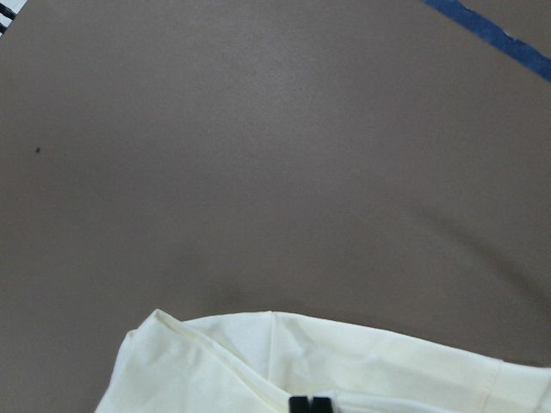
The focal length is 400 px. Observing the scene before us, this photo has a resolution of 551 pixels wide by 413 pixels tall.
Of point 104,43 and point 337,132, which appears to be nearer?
point 337,132

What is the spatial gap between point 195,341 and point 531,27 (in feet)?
0.801

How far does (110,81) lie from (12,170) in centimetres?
9.0

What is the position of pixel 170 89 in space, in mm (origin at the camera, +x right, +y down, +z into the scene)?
(-65, -71, 245)

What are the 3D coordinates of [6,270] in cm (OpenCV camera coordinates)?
(-17.6, 4.3, 25.8)

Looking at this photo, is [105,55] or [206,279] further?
[105,55]

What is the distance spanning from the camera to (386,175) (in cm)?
21.3

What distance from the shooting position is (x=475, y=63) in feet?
0.683

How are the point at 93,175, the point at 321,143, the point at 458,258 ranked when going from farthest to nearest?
the point at 93,175, the point at 321,143, the point at 458,258

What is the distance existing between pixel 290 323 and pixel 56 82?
0.715 feet

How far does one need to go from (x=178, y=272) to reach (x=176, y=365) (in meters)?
0.052

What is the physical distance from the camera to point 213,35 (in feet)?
0.796

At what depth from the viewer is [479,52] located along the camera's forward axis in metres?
0.208

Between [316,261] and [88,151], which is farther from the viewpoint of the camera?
[88,151]

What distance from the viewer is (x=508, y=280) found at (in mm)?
195

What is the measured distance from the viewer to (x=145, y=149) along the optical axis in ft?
0.805

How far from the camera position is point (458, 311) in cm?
19.9

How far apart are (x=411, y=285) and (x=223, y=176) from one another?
0.392 ft

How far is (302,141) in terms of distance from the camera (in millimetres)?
225

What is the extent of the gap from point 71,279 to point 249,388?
0.425 ft

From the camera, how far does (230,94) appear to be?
0.237m

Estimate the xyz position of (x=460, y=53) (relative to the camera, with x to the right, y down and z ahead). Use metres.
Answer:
(0.097, -0.080, 0.210)

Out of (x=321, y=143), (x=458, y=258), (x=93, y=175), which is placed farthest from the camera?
(x=93, y=175)
